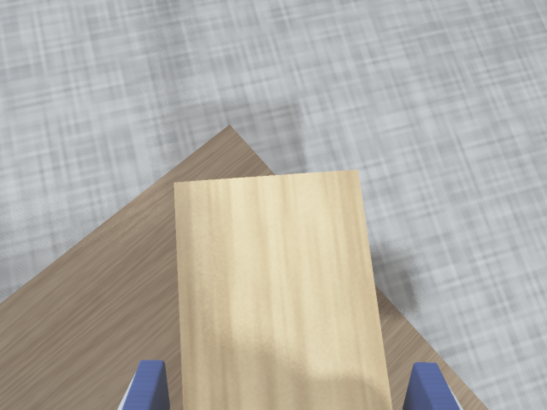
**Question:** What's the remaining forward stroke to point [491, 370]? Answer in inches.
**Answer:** approximately 2 in

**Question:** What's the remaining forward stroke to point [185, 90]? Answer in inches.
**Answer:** approximately 5 in

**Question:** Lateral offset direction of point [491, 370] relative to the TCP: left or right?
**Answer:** right

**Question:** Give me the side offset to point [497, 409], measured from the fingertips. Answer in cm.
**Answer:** right by 11 cm

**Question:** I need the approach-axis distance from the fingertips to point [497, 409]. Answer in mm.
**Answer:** approximately 38 mm

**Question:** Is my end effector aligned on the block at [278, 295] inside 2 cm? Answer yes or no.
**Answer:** no

